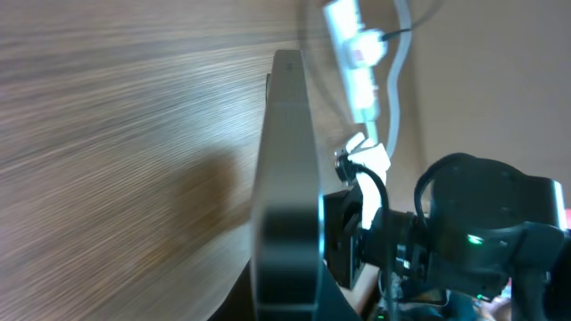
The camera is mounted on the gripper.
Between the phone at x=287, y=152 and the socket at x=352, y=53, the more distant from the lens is the socket.
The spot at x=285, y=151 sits 6.5 centimetres from the camera.
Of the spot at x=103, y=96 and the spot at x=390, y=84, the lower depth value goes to the spot at x=103, y=96.
